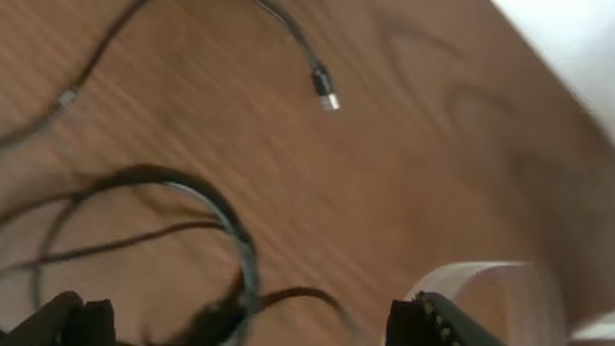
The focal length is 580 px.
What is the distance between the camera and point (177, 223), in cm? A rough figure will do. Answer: 40
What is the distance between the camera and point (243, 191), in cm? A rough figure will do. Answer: 43
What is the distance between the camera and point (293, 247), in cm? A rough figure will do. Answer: 46
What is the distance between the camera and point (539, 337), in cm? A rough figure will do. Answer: 61
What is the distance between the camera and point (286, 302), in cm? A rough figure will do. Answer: 46
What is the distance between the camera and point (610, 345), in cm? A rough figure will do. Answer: 67
